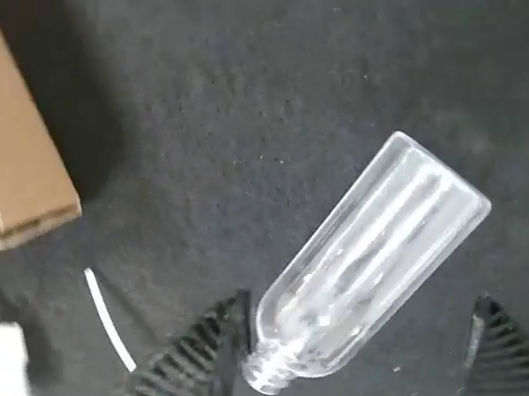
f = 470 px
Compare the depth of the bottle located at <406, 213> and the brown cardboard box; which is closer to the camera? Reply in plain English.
The brown cardboard box, it seems.
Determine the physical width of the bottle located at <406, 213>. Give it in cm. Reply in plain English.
That'd be about 4.8 centimeters.
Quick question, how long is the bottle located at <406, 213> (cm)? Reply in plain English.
close to 12.9 centimeters
